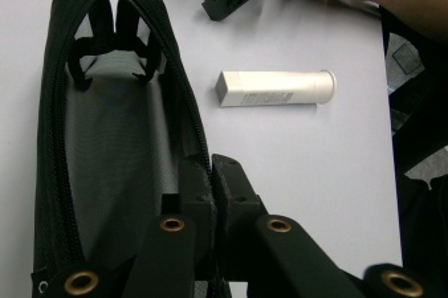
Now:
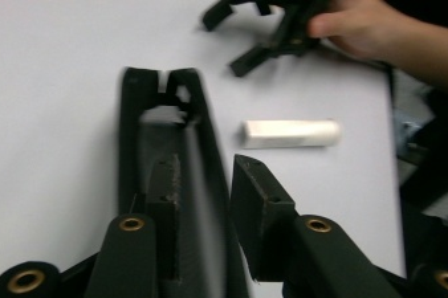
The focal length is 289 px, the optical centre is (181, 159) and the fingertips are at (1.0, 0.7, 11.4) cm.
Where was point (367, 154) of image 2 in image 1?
[363, 114]
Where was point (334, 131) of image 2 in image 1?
[328, 86]
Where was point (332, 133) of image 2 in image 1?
[325, 88]
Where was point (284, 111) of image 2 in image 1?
[269, 61]
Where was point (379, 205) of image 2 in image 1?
[376, 173]
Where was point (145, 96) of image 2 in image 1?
[95, 35]
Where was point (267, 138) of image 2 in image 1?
[249, 93]
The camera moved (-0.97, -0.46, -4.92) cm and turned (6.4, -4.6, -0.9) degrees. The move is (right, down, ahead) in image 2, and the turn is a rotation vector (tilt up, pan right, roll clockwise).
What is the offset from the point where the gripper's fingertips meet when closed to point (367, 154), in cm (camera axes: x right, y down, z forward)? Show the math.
Match in image 1: (363, 114)
Lens distortion: small
Corrected for the turn = (363, 114) rotated by (-6.4, 4.6, 0.9) degrees = (395, 148)
Disparity in x = 395 - 367 = 28 px
Pixels from centre = 395 - 181 = 214 px
Depth = (focal length * move right - pixels from centre * move ahead) / disparity = (289 * (-0.97) - 214 * (-4.92)) / 28 = (-280.33 - (-1052.88)) / 28 = 772.55 / 28 = 27.6 cm
Right of the camera: about 18.0 cm
Down from the camera: about -0.5 cm
Offset = (right, down, depth) - fingertips = (18.0, -0.5, 27.6) - (1.0, 0.7, 11.4) = (17.0, -1.2, 16.2) cm
Would the fingertips close on that exact spot? no
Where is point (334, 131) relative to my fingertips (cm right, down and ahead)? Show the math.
Match in image 1: (328, 86)
Lens distortion: small
Corrected for the turn = (328, 86) rotated by (-6.4, 4.6, 0.9) degrees = (356, 120)
Disparity in x = 356 - 334 = 22 px
Pixels from centre = 356 - 181 = 175 px
Depth = (focal length * move right - pixels from centre * move ahead) / disparity = (289 * (-0.97) - 175 * (-4.92)) / 22 = (-280.33 - (-861)) / 22 = 580.67 / 22 = 26.4 cm
Right of the camera = (x - centre x) * depth / focal length = (334 - 181) * 26.4 / 289 = 14.0 cm
Down from the camera = (y - centre y) * depth / focal length = (131 - 159) * 26.4 / 289 = -2.6 cm
Offset = (right, down, depth) - fingertips = (14.0, -2.6, 26.4) - (1.0, 0.7, 11.4) = (13.0, -3.3, 15.0) cm
Would the fingertips close on that exact spot? no
